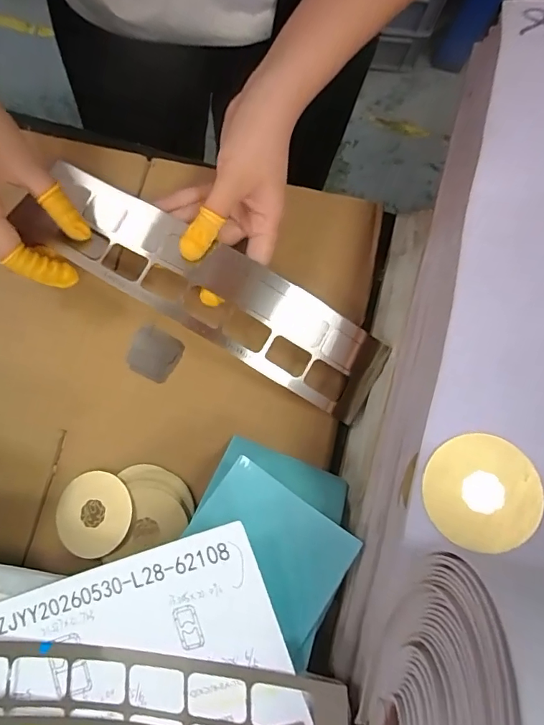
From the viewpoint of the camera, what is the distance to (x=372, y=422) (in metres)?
0.341

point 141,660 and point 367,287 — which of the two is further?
point 367,287

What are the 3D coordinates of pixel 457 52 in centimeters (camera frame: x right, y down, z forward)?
(50.5, -87.0, 138.3)

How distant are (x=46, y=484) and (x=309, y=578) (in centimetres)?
20.7

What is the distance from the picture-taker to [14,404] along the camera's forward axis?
1.096 ft

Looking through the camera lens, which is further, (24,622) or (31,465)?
(31,465)

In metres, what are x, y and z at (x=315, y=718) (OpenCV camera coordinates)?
(0.020, 0.179, 0.220)

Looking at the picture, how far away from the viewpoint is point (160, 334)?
0.354 meters

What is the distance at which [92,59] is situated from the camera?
1.710ft

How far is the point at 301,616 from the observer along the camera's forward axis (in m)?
0.248

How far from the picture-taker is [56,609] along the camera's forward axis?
24.4cm

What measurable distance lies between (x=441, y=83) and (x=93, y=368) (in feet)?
4.823

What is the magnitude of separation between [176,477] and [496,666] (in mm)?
228

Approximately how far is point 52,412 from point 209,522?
0.525 feet

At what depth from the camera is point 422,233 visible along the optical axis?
0.383 metres

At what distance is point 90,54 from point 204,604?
0.596m

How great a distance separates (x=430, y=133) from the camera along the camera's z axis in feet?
4.627

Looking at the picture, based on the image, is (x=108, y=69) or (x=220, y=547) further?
(x=108, y=69)

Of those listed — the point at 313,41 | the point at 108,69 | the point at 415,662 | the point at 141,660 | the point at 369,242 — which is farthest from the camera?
the point at 108,69

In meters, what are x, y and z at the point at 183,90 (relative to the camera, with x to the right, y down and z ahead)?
(-0.116, -0.336, 0.560)

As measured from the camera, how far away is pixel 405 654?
0.651ft

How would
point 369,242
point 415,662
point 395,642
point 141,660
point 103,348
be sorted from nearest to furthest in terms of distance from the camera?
point 415,662 → point 395,642 → point 141,660 → point 103,348 → point 369,242

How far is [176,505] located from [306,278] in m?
0.208
